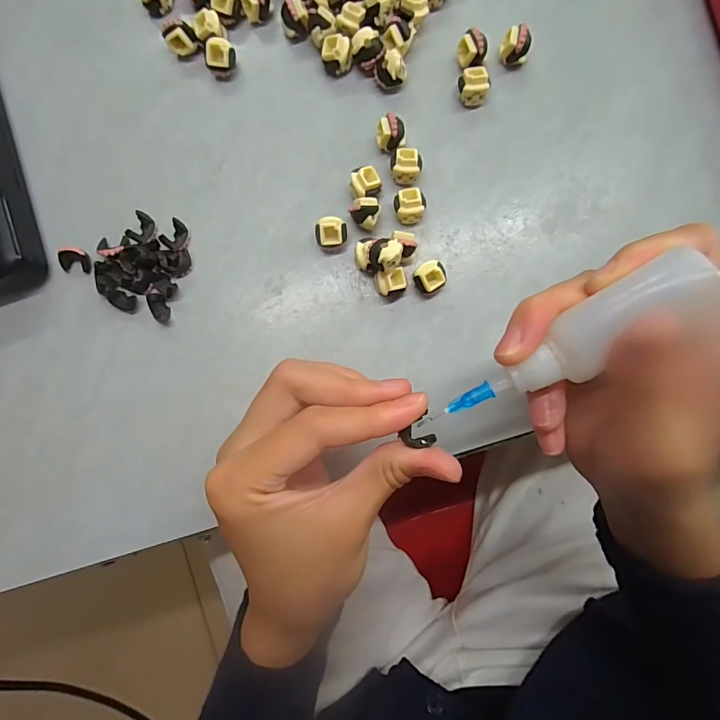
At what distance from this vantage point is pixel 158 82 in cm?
24.3

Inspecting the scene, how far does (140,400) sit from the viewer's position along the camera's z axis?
23.3 centimetres

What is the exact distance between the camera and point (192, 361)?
232mm

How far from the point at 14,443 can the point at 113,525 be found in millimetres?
71

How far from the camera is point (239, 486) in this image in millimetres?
157

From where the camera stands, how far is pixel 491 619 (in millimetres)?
357

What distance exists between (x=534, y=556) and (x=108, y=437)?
0.359m

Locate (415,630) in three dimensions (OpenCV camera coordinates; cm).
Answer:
(4.7, 23.1, 36.9)

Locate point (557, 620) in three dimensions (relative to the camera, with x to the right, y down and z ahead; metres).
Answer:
(0.157, 0.208, 0.343)

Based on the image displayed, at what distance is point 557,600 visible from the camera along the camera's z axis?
351mm

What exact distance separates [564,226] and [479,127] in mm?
70

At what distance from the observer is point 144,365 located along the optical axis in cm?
23.4

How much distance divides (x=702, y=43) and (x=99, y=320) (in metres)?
0.356

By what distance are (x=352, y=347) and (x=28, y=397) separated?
0.180 metres

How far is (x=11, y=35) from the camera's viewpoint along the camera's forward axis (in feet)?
0.814

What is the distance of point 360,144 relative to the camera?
23.6 cm

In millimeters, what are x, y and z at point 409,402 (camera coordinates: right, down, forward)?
(18, 15, 157)

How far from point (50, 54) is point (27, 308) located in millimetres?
148
